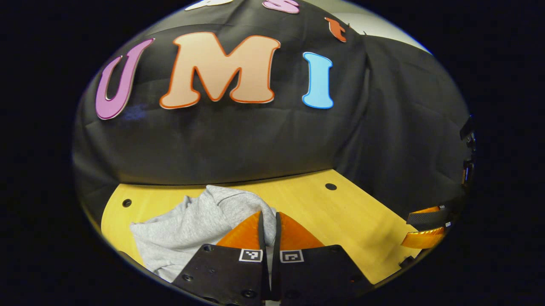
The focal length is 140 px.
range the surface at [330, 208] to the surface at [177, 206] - 48.2 cm.
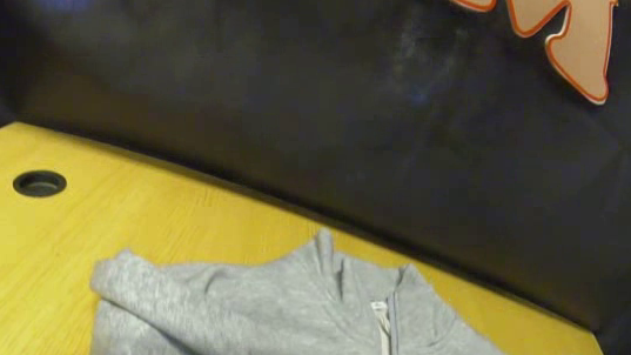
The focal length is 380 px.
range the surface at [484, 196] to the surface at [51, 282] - 44.2 cm.
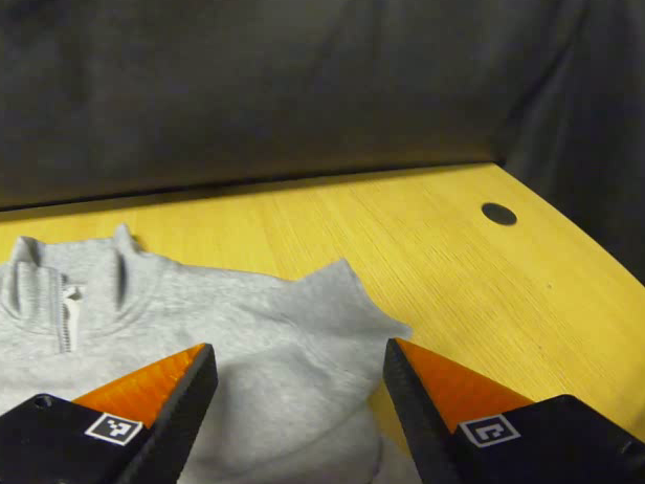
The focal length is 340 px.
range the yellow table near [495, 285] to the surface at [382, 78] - 26.2 cm.
